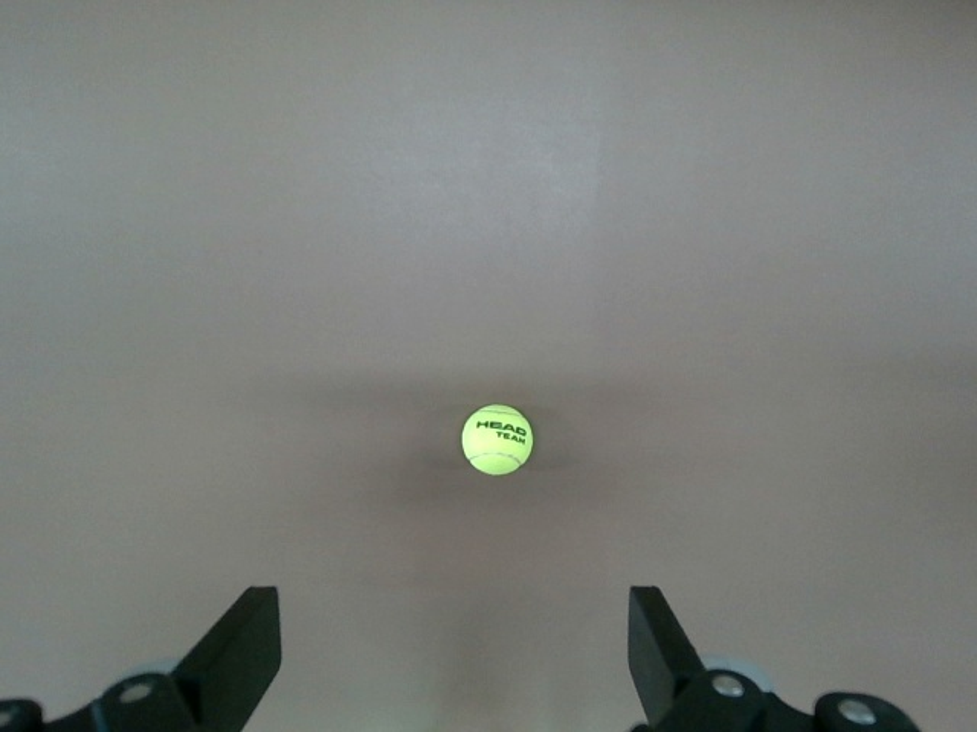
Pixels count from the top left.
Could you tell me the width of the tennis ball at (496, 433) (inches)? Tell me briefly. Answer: The real-world width of the tennis ball at (496, 433) is close to 2.5 inches.
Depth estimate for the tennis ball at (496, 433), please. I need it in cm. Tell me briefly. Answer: In camera coordinates, the tennis ball at (496, 433) has a depth of 53.6 centimeters.
